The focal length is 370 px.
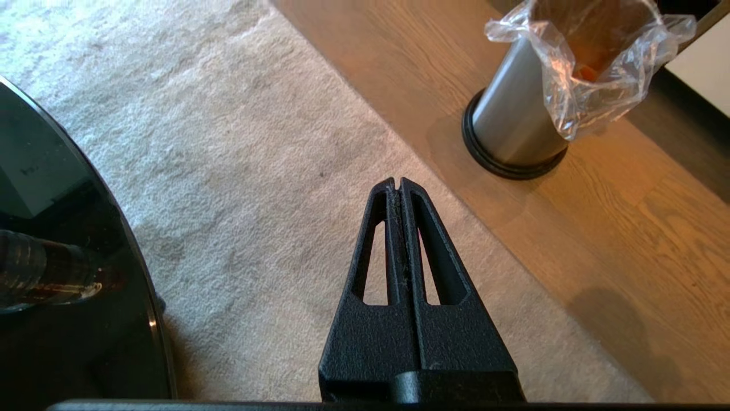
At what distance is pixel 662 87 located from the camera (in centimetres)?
86.1

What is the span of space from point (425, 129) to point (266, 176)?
36.2cm

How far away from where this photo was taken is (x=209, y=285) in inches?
28.43

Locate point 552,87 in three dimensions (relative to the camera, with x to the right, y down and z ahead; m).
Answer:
(0.248, -0.165, 0.489)

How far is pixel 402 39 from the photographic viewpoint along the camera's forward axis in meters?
0.900

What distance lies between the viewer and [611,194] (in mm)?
788

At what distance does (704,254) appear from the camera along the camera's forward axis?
75.1cm

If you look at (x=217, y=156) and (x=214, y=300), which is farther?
(x=217, y=156)

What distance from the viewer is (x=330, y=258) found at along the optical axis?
2.424 ft

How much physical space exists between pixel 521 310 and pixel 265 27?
2.814 ft

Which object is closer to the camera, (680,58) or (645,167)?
(680,58)

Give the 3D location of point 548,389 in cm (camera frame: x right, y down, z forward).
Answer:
(33.5, 32.2, 67.4)

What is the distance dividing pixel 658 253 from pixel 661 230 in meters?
0.052

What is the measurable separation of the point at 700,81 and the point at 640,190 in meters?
0.227

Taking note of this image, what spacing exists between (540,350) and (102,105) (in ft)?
3.473

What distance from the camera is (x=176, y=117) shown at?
82.9 cm

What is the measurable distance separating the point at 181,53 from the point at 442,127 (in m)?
0.637

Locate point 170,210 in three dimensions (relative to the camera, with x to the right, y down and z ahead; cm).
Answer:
(-39.8, -0.4, 76.6)

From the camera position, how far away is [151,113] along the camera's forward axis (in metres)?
0.832

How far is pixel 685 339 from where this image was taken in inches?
27.76
